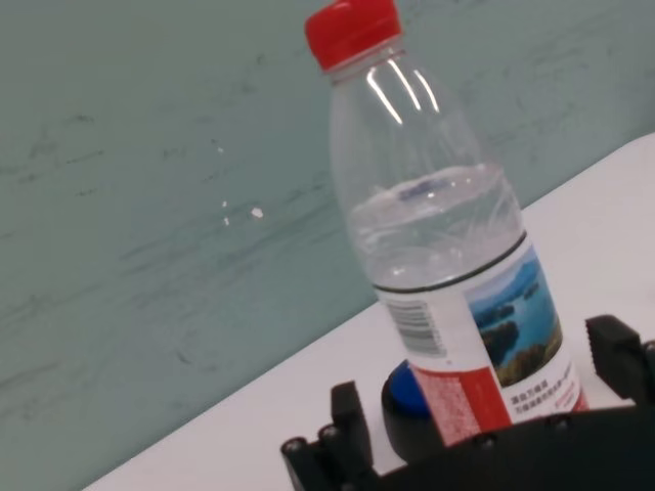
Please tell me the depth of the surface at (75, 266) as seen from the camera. That's 44.3 centimetres.
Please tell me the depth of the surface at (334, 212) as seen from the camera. That's 53.7 centimetres.
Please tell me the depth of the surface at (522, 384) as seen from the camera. That's 22.7 centimetres.
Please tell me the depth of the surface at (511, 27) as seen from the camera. That's 60.7 centimetres.
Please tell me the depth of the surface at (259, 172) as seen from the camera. That's 50.1 centimetres.
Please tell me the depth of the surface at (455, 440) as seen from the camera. That's 25.1 centimetres.
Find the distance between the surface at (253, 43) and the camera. Close to 48.8 centimetres.
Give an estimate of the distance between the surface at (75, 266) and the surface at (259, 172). roughly 15.7 centimetres
